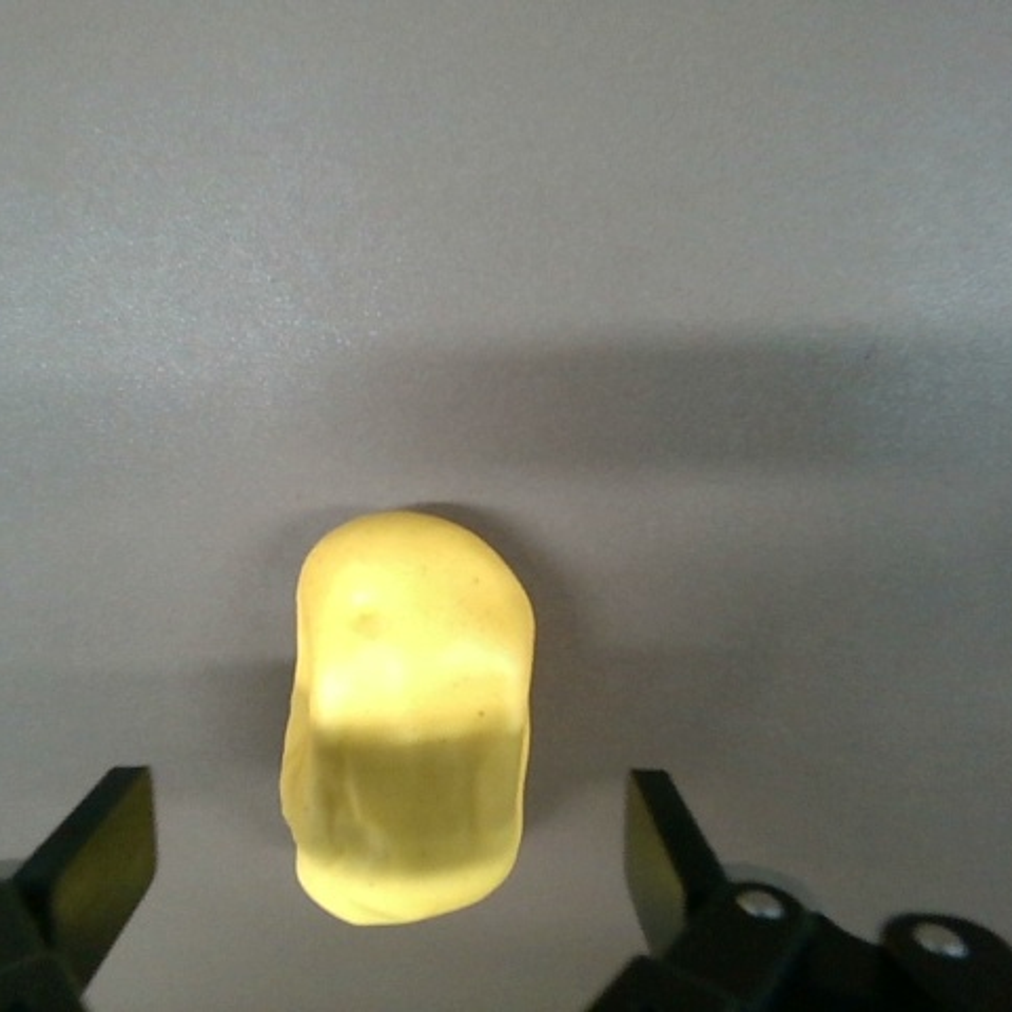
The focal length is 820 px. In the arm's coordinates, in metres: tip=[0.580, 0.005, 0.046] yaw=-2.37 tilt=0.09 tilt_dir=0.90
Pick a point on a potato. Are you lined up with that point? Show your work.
Potato: pixel (407, 715)
Spot straight below the gripper: (392, 821)
Error right in the image ≈ 0.003 m
Error up in the image ≈ 0.023 m
Image right, in the arm's axes = (cos(yaw), sin(yaw)) = (cos(-2.37), sin(-2.37)) = (-0.717, -0.697)
Image up, in the arm's axes = (-sin(yaw), cos(yaw)) = (0.697, -0.717)
Move = error right × image right + error up × image up = 0.003 × (-0.717, -0.697) + 0.023 × (0.697, -0.717) = (0.014, -0.019) m
Goal = tip + move = (0.580, 0.005) + (0.014, -0.019) = (0.594, -0.014) m
Distance to move = √(0.014² + (-0.019)²) = 0.024 m
Lined up (within 0.02 m)? 0.024 ≥ 0.02, so no
